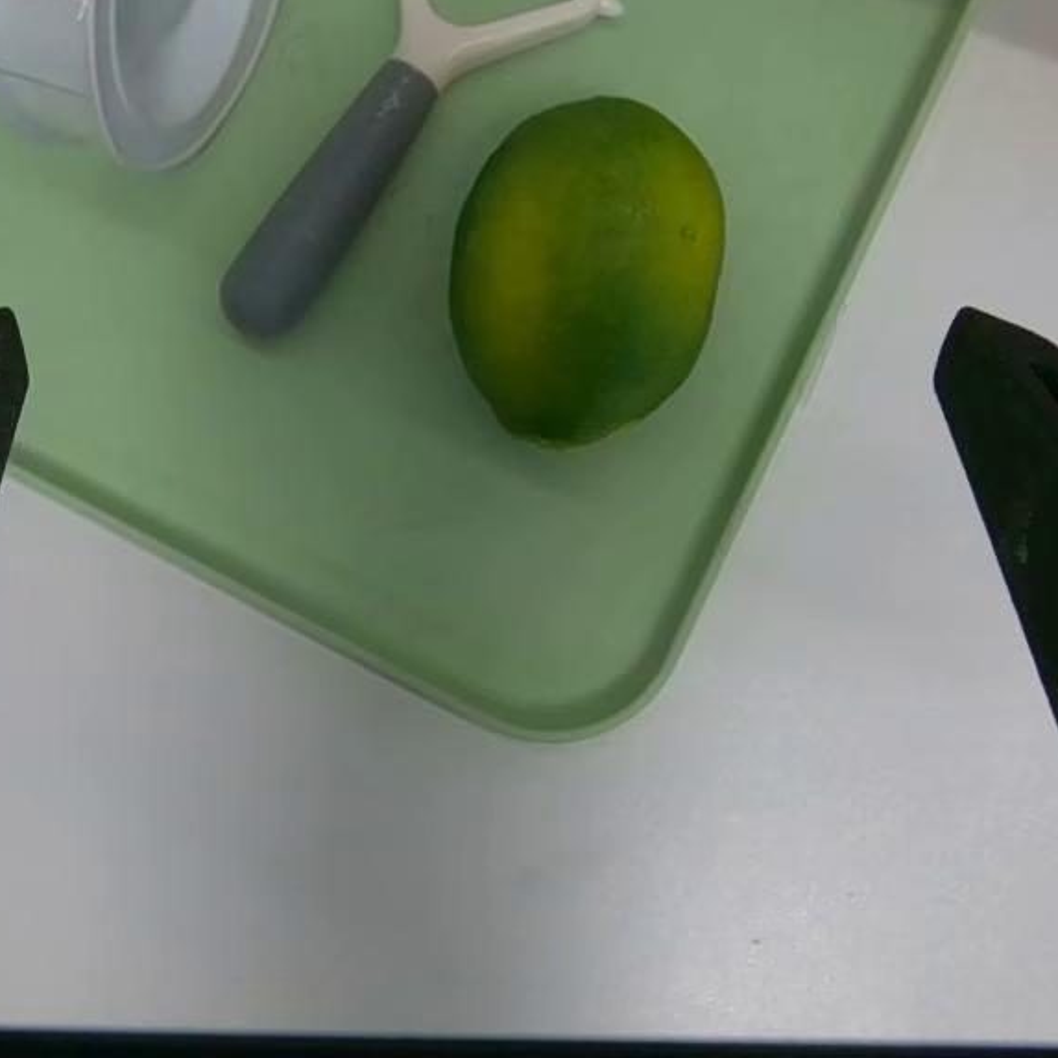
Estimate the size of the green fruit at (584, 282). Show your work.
True size ≈ 8.1 cm
Endpoints: (564, 445), (607, 99)
Apparent size = √((607 − 564)² + (445 − 99)²) = 349 px
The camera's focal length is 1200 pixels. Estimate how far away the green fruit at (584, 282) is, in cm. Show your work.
Distance = focal length × true size ÷ apparent size = 1200 × 8.1 ÷ 349 = 27.9 cm
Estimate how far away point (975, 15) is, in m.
0.325
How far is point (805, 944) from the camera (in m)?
0.292
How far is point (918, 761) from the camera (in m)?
0.296
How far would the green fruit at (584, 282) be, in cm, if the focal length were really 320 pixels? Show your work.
Distance = focal length × true size ÷ apparent size = 320 × 8.1 ÷ 349 = 7.4 cm
